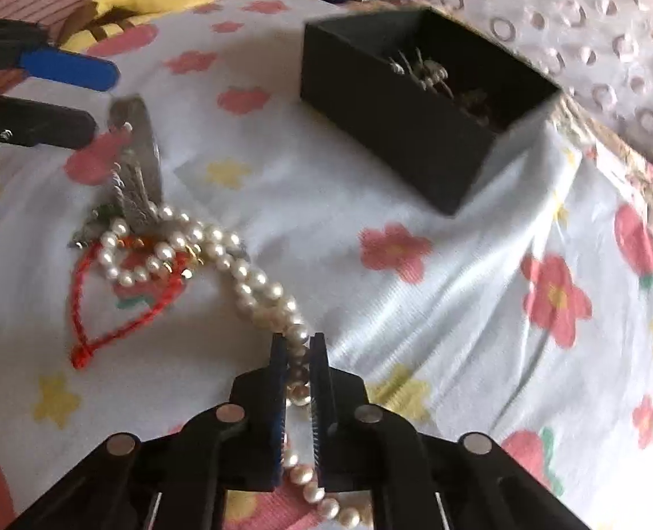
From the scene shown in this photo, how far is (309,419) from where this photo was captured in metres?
0.121

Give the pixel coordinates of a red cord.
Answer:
(111, 325)

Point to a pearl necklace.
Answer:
(254,279)

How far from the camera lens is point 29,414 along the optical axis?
0.324 feet

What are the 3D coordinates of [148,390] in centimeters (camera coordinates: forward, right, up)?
(11.6, -6.7, -4.9)

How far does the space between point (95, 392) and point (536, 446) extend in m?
0.189

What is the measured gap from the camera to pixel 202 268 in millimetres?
146

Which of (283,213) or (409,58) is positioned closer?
(283,213)

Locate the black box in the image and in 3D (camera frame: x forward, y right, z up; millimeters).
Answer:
(391,102), at (160, 34, 80)

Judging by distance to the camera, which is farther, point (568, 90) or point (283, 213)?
point (568, 90)

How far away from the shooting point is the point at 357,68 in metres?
0.162

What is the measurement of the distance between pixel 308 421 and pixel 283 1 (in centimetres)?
42.7

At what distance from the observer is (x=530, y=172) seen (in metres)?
0.209

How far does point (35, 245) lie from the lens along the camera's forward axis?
13.8cm

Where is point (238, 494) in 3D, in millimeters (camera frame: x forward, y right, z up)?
(103, -29, -82)

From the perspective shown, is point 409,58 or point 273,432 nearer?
point 273,432

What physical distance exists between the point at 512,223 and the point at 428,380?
10.6cm

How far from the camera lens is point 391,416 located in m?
0.079

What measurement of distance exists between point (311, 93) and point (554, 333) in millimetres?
196

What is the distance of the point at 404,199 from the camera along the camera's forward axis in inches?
7.10
